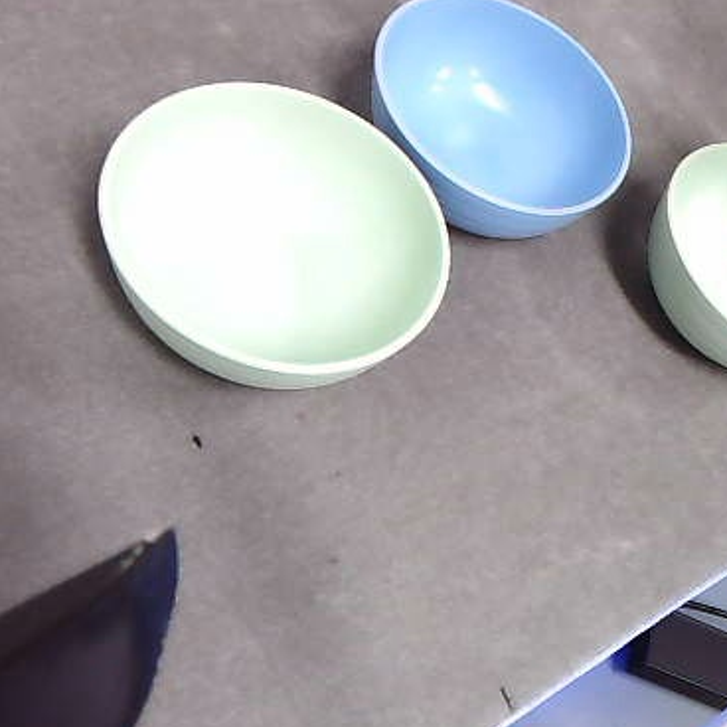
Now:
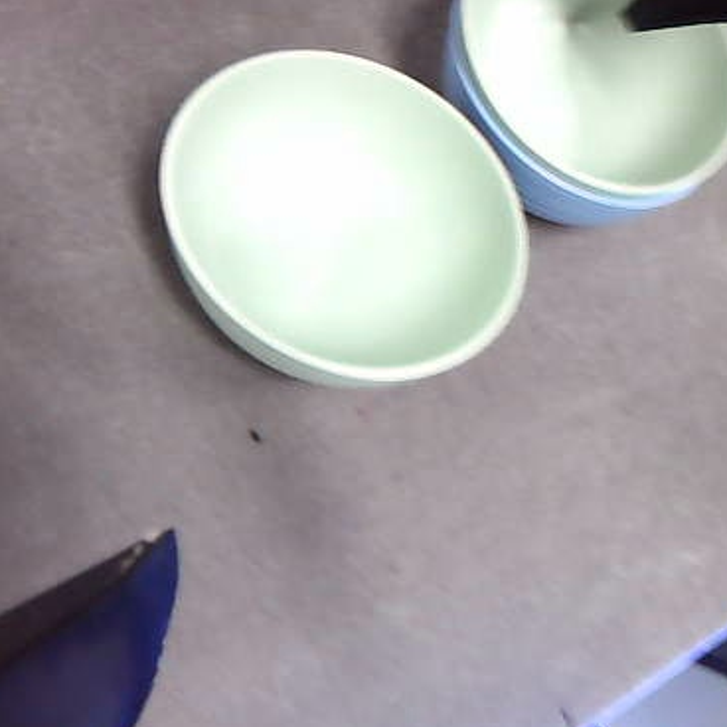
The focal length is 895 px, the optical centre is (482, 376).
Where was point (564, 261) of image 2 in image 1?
[496, 274]
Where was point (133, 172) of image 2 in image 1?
[78, 202]
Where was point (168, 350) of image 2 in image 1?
[113, 363]
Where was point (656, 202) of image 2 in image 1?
[574, 211]
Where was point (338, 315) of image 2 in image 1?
[276, 326]
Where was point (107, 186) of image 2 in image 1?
[54, 216]
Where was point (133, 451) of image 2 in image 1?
[78, 456]
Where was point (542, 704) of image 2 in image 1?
[481, 684]
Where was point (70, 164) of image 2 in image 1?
[18, 197]
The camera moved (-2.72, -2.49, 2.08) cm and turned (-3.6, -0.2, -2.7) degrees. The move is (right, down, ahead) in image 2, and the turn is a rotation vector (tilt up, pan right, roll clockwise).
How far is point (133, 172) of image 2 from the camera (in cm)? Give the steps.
In image 1: (78, 202)
Lens distortion: small
Without the rotation = (78, 202) rotated by (3.6, 0.2, 2.7) degrees = (86, 124)
Parallax in y = 124 - 172 = -48 px
Pixels from centre = 124 - 376 = -252 px
Depth = (focal length * move down - pixels from centre * move ahead) / parallax = (895 * (-2.49) - (-252) * 2.08) / (-48) = (-2228.55 - (-524.16)) / (-48) = -1704.39 / (-48) = 35.5 cm
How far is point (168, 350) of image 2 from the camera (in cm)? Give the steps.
In image 1: (113, 363)
Lens distortion: small
Without the rotation = (113, 363) rotated by (3.6, 0.2, 2.7) degrees = (118, 289)
Parallax in y = 289 - 350 = -61 px
Pixels from centre = 289 - 376 = -87 px
Depth = (focal length * move down - pixels from centre * move ahead) / parallax = (895 * (-2.49) - (-87) * 2.08) / (-61) = (-2228.55 - (-180.96)) / (-61) = -2047.59 / (-61) = 33.6 cm
